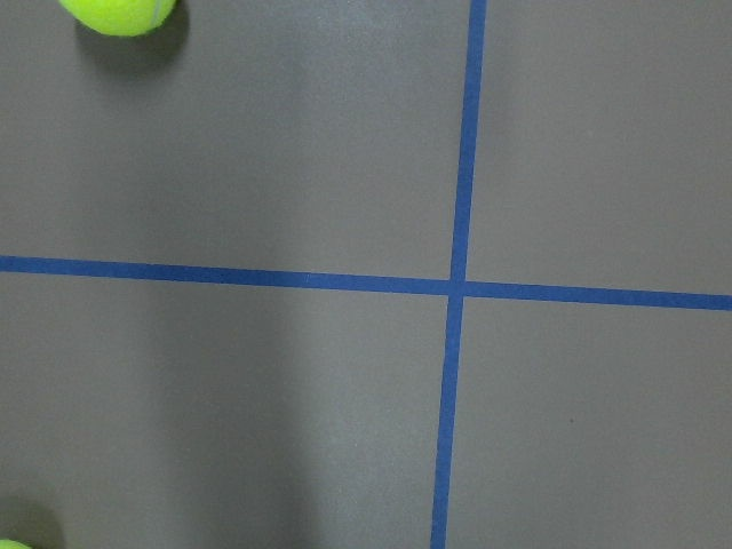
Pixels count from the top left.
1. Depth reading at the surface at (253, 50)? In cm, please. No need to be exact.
About 33 centimeters.
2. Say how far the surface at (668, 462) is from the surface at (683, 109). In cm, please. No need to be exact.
They're about 24 centimeters apart.
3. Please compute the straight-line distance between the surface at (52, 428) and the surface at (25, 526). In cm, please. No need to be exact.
~7 centimeters
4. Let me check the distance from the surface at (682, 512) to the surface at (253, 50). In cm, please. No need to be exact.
About 42 centimeters apart.
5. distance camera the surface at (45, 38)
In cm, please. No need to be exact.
It's about 32 centimeters away.
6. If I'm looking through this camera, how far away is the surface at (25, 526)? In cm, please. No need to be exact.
Its depth is about 35 centimeters.
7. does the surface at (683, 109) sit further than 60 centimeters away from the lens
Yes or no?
no
